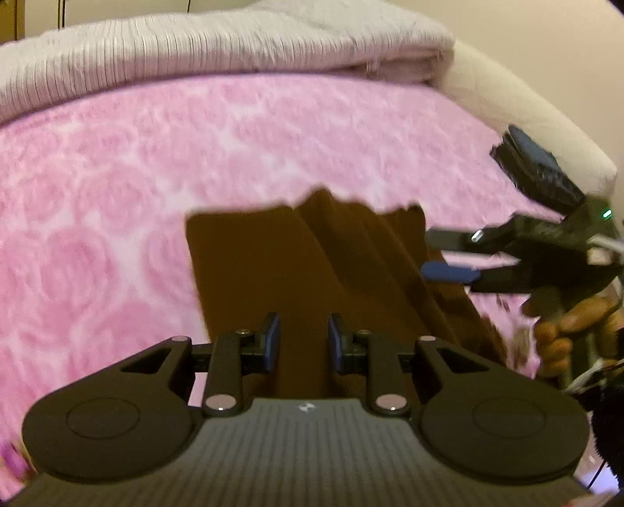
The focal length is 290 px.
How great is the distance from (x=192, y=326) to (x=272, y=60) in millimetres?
662

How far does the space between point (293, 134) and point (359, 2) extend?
825 millimetres

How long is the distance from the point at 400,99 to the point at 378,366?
0.886 meters

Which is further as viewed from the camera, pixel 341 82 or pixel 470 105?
pixel 470 105

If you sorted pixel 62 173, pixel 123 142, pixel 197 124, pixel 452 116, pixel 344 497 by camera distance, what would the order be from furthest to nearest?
1. pixel 452 116
2. pixel 197 124
3. pixel 123 142
4. pixel 62 173
5. pixel 344 497

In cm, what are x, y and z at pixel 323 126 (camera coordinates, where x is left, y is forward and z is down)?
(-3.1, 51.0, -23.1)

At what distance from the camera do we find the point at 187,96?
18.62 inches

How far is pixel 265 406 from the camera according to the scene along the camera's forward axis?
6.1cm

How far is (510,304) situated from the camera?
0.322m

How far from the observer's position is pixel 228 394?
6.4cm

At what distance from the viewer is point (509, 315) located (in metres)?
0.308

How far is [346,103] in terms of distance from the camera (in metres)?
0.621

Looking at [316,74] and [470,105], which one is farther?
[470,105]

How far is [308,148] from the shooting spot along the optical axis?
0.447 metres

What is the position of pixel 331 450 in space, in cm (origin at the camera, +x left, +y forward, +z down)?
(-0.5, 4.7, 3.9)

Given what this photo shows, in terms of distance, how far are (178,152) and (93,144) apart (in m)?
0.149

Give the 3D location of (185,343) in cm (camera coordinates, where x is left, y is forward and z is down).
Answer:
(4.1, 8.8, 3.1)

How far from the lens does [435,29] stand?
0.772 meters

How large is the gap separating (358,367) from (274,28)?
856 millimetres

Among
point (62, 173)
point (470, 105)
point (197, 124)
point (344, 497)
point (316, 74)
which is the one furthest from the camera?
point (470, 105)

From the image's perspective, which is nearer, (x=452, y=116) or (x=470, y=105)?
(x=452, y=116)

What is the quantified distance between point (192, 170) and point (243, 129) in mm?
137

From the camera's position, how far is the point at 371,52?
72.2cm
